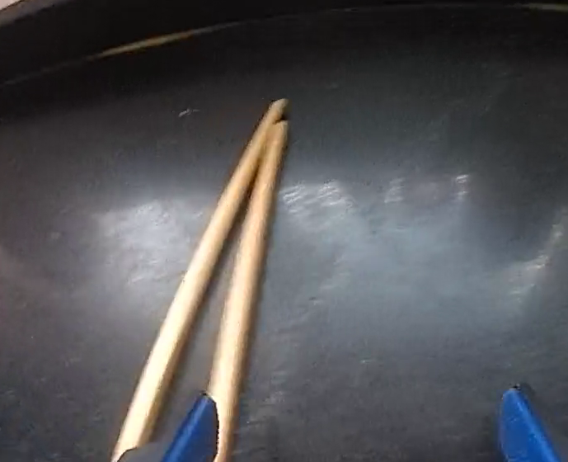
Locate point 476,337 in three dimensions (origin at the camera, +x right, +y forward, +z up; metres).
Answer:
(0.055, 0.135, -0.030)

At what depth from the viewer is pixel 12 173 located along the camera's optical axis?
216 mm

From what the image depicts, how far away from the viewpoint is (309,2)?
21.6cm

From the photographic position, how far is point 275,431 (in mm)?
136

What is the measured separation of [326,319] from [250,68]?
0.383 feet

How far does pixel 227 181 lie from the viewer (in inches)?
7.15

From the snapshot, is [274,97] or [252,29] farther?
[252,29]

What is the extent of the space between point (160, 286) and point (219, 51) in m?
0.11

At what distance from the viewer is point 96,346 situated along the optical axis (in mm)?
162

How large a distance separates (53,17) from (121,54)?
4.4cm

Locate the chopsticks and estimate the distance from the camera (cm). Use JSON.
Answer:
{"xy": [233, 308], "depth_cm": 15.2}

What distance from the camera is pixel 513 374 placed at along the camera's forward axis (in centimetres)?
12.7

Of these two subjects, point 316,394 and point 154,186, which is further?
point 154,186

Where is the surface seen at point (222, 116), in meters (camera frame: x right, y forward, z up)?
(-0.025, 0.199, 0.046)

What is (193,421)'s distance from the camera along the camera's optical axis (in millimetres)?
102

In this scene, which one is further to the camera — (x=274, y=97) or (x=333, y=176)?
(x=274, y=97)

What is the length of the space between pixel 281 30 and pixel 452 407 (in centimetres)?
17.4

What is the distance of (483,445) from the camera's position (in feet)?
0.40
